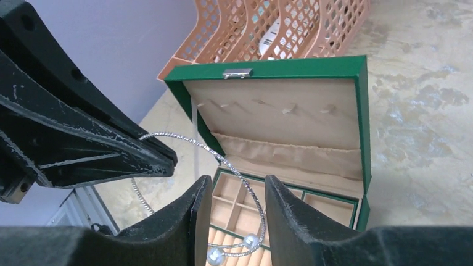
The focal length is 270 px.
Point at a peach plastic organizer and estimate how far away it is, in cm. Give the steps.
Location: (247, 30)
Endpoints: (185, 39), (368, 13)
Apparent span = √((368 − 185)² + (39 − 13)²) = 185 px
Physical span ≈ 38.6 cm
Distance from the camera = focal length × physical span / apparent span = 270 × 38.6 / 185 = 56.3 cm
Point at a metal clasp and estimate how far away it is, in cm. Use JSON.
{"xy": [232, 73], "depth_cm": 26.6}
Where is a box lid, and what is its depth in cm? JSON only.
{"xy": [283, 118], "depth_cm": 30.9}
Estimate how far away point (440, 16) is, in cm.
43.8
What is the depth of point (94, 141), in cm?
15.4
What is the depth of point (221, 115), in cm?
36.3
